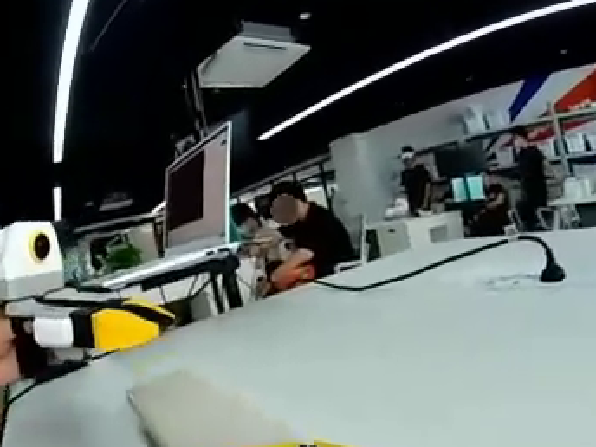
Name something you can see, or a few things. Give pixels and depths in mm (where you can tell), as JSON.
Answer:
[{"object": "monitor", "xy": [196, 193], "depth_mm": 790}, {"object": "case", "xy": [193, 414], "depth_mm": 190}, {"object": "cable", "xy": [453, 259]}, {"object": "table", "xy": [591, 366], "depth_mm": 174}]

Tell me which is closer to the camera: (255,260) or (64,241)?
(255,260)

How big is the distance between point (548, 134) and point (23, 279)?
5432 mm

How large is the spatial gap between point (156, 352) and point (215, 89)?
381.1 centimetres

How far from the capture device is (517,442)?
0.134 m

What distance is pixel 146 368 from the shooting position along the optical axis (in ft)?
1.317

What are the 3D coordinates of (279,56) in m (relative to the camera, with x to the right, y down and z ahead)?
(-0.185, -1.657, 3.333)

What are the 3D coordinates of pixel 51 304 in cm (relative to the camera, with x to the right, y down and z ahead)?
(-21.9, 6.2, 26.3)

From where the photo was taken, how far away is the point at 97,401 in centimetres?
30.4

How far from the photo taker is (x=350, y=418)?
0.682 ft

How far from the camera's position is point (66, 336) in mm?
215

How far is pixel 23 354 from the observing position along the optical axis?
23.3cm

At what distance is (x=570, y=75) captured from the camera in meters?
3.733

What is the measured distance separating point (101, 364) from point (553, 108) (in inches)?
215.36

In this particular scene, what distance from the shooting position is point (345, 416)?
0.693ft

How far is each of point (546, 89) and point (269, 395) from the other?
5543mm

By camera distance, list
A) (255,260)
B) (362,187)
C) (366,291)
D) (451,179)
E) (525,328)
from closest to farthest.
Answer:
(525,328) < (366,291) < (255,260) < (451,179) < (362,187)

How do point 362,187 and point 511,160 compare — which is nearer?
point 511,160
